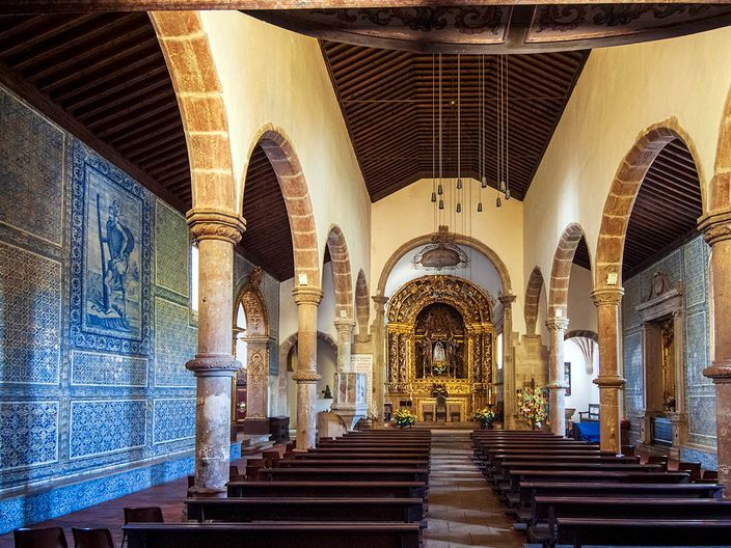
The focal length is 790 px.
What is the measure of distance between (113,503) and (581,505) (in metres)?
6.67

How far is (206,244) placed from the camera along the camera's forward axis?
814 centimetres

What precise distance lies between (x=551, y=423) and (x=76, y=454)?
12.1m

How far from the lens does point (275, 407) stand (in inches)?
974

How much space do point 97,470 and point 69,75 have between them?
5139mm

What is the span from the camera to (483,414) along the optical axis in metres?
23.5

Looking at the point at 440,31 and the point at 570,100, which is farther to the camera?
the point at 570,100

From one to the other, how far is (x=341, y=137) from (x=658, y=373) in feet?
32.1

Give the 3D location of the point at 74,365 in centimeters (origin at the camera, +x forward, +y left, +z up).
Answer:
(1009, 369, -116)

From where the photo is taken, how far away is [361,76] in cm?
1689

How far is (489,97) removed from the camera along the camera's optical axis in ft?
60.0

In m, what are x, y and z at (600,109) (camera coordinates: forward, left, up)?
(14.18, -4.21, 2.94)

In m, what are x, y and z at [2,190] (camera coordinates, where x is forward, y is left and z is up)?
(8.57, 3.90, 0.90)

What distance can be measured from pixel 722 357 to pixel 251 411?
16.9 meters

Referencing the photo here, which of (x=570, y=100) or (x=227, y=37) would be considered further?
(x=570, y=100)

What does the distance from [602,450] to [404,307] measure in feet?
57.5

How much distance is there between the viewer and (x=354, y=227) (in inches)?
781

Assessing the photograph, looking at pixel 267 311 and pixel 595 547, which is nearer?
pixel 595 547

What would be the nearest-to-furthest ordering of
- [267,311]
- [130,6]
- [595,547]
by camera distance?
[130,6], [595,547], [267,311]

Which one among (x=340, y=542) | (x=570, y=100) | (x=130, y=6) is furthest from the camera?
(x=570, y=100)

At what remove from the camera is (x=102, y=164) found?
11.2 metres

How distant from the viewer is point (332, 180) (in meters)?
16.0

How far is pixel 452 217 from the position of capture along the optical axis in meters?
24.0
